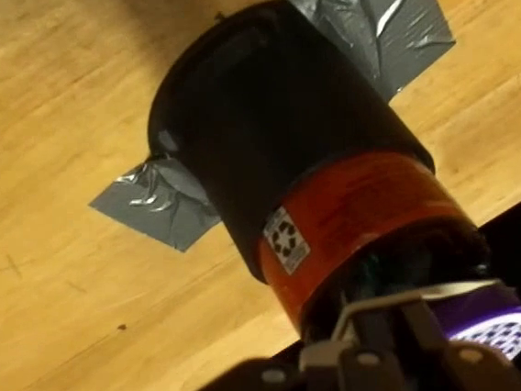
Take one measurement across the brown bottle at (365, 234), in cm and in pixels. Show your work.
Real span ≈ 6.9 cm
Edges: (262, 273), (454, 202)
Span in the image = √((454 - 262)² + (273 - 202)²) = 205 px
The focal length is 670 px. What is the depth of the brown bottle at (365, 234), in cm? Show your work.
Distance = focal length · real span / span in the image = 670 · 6.9 / 205 = 22.6 cm
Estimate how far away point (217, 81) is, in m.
0.248
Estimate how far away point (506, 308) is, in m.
0.204
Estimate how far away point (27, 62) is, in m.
0.226
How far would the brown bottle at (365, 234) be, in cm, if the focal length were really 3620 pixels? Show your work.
Distance = focal length · real span / span in the image = 3620 · 6.9 / 205 = 121.8 cm
